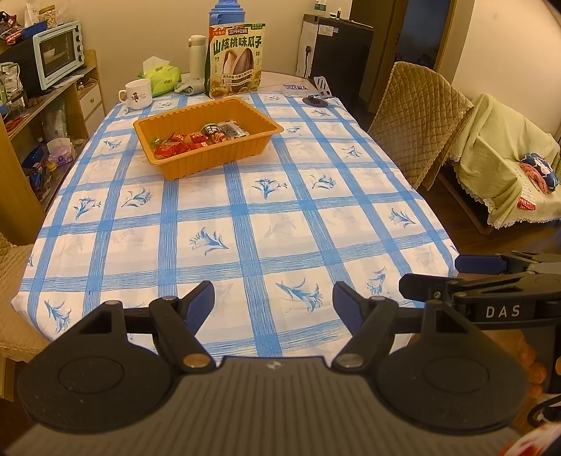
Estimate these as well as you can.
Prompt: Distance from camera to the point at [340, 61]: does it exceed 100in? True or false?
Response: False

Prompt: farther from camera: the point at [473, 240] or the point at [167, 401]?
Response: point at [473, 240]

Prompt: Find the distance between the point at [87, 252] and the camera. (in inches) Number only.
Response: 13.3

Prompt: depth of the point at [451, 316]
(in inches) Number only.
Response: 2.9

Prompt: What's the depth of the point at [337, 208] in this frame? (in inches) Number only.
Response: 18.2

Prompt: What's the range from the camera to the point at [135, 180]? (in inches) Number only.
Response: 18.1

